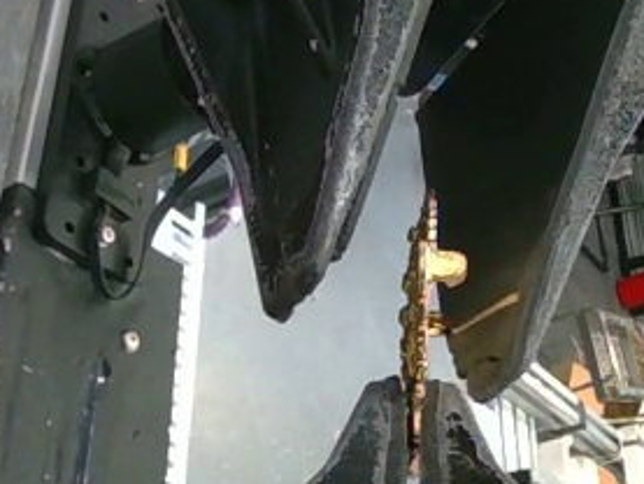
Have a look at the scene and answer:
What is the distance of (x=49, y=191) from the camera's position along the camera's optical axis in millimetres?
503

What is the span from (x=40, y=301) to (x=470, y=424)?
15.74 inches

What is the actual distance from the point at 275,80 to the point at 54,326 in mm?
348

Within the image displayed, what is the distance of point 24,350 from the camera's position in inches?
18.48

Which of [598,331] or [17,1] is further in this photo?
[598,331]

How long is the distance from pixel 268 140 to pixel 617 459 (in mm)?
982

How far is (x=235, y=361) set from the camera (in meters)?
0.59

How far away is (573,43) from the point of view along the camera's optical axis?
0.17m

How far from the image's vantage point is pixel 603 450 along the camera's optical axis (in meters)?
1.02

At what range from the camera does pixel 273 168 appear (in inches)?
6.24

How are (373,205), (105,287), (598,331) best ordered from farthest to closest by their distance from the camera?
(598,331), (373,205), (105,287)

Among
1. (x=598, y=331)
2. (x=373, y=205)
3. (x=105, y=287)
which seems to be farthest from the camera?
(x=598, y=331)

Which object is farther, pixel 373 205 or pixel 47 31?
pixel 373 205

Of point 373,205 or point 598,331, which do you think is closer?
point 373,205

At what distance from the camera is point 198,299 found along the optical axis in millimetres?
583

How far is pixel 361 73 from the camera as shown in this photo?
0.14 metres

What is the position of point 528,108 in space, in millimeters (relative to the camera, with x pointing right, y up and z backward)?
(36, 23, -173)

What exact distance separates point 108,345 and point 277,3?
0.36 meters

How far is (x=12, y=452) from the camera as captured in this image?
0.45 meters

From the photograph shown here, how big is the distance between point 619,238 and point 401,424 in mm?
4288

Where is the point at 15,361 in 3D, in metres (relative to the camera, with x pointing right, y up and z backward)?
(-0.136, -0.054, -0.464)

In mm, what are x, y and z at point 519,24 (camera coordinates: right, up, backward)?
(37, 40, -185)

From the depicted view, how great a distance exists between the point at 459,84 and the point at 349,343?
52.4 cm
